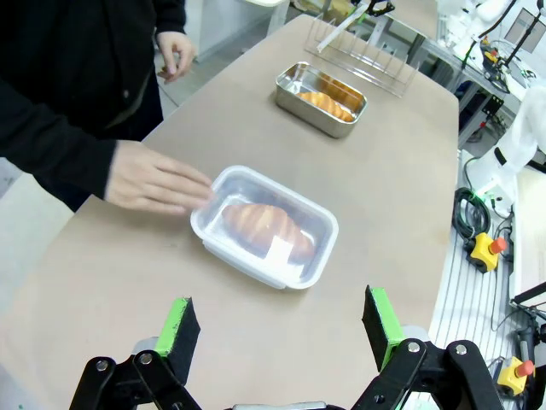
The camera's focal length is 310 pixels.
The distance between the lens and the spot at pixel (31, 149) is 31.0 cm.
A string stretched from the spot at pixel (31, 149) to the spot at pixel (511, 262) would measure 114.8 cm.
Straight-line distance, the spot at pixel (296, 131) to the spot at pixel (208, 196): 26.9 cm.
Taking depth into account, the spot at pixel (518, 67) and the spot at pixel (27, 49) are 273.2 cm apart.
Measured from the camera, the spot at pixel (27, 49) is 27.8 cm away.
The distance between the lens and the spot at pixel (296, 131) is 60.6 cm.
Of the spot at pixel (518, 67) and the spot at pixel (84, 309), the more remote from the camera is the spot at pixel (518, 67).
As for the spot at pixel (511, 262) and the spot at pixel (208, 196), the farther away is the spot at pixel (511, 262).
